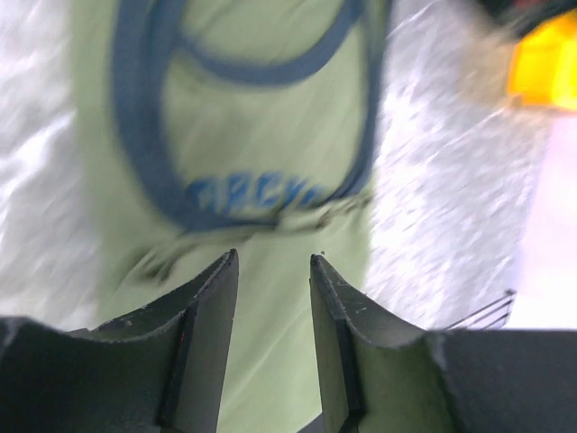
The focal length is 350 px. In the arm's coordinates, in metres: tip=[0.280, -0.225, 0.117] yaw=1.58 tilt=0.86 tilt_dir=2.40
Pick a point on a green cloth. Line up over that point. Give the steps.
Green cloth: at (259, 152)
Spot straight below the gripper: (176, 206)
Offset right in the picture ≈ 0.064 m
Offset up in the picture ≈ 0.031 m
Picture right, in the arm's axes = (cos(yaw), sin(yaw)) = (cos(1.58), sin(1.58)) = (-0.009, 1.000)
Picture up, in the arm's axes = (-sin(yaw), cos(yaw)) = (-1.000, -0.009)
Move = offset right · picture right + offset up · picture up = 0.064 · (-0.009, 1.000) + 0.031 · (-1.000, -0.009) = (-0.032, 0.064) m
Goal = tip + move = (0.280, -0.225) + (-0.032, 0.064) = (0.248, -0.161) m
Distance to move = √((-0.032)² + 0.064²) = 0.072 m
Lined up before moving (within 0.02 m)? 0.072 ≥ 0.02, so no
